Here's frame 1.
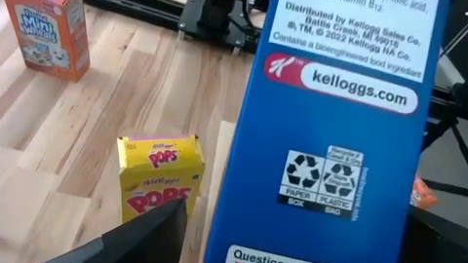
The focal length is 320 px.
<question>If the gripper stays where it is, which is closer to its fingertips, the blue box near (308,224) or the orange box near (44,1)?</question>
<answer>The blue box.</answer>
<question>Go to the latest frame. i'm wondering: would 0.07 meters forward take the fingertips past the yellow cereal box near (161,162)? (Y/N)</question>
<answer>N.</answer>
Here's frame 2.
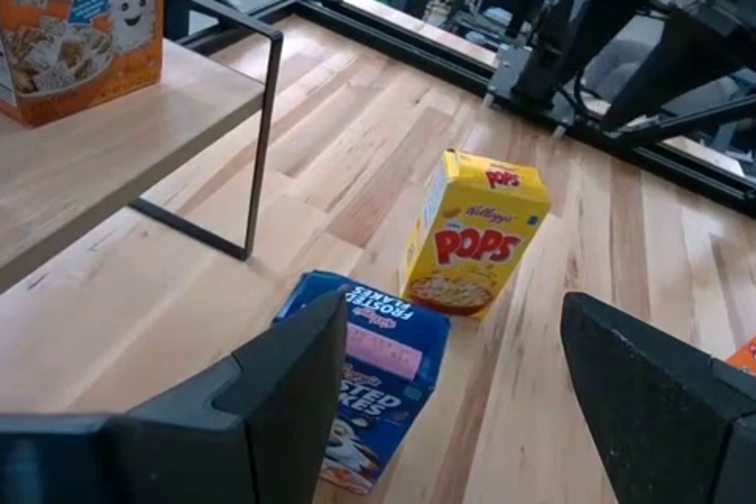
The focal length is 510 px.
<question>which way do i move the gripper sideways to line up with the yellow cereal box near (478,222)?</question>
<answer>Right.</answer>
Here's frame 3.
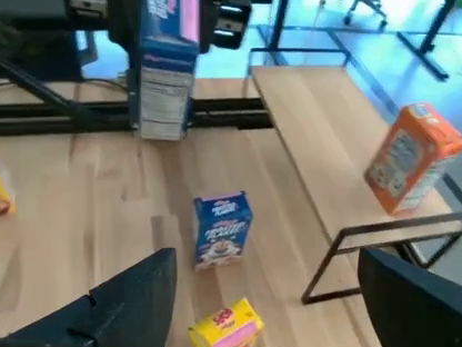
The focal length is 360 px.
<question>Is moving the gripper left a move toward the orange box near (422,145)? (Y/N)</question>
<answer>N.</answer>
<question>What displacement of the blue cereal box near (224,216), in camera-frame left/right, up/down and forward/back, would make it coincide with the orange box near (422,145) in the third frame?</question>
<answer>Right by 0.226 meters, up by 0.083 meters, back by 0.059 meters.</answer>
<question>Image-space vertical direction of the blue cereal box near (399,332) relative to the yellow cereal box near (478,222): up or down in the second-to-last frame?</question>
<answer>Down.</answer>
